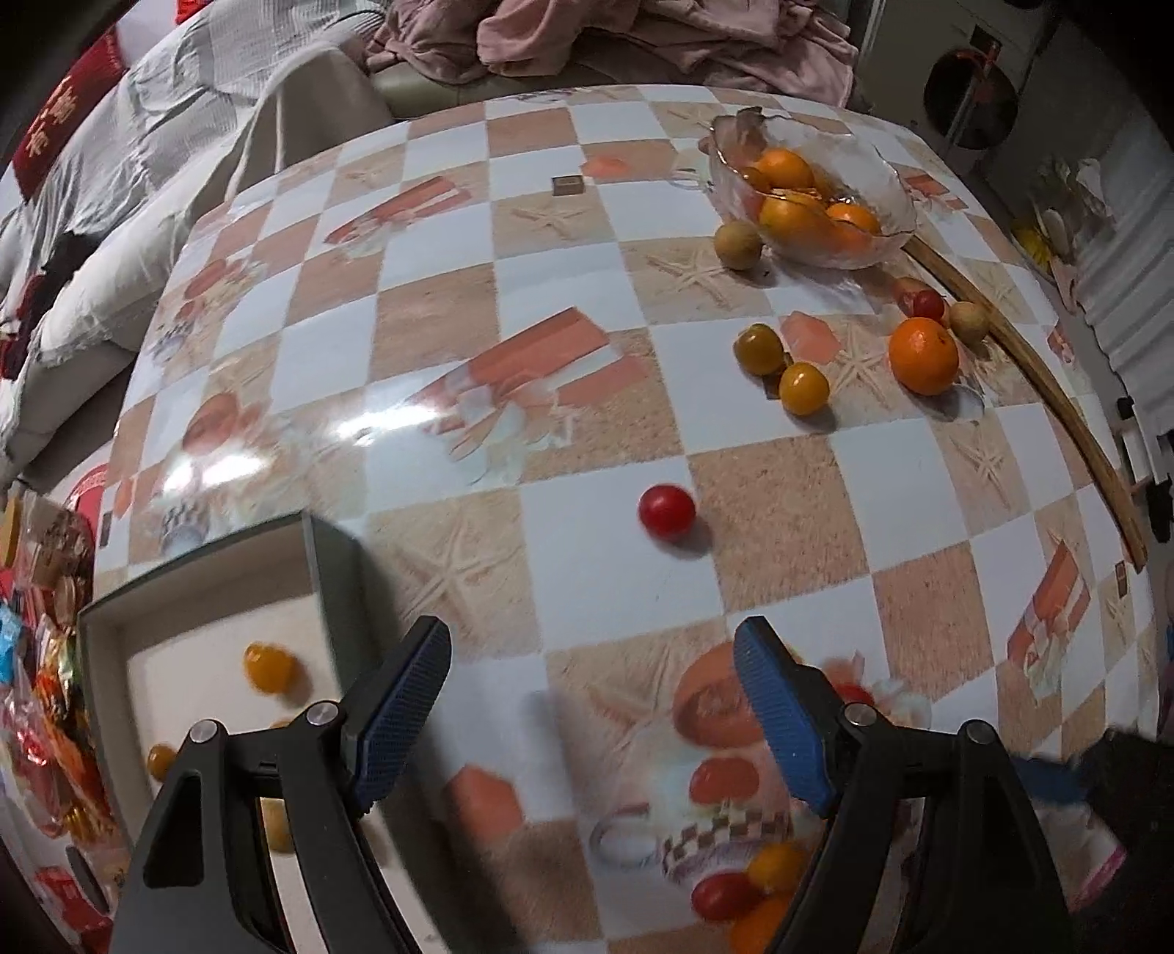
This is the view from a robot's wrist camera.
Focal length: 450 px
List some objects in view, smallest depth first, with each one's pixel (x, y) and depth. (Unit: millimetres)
orange fruit: [271, 668]; 134 mm
red cherry tomato: [716, 780]; 135 mm
red cherry tomato: [666, 511]; 150 mm
orange fruit: [924, 357]; 158 mm
orange fruit: [803, 390]; 164 mm
orange fruit: [788, 222]; 173 mm
orange fruit: [858, 216]; 176 mm
red cherry tomato: [927, 302]; 183 mm
orange fruit: [784, 168]; 194 mm
clear glass bowl: [847, 166]; 198 mm

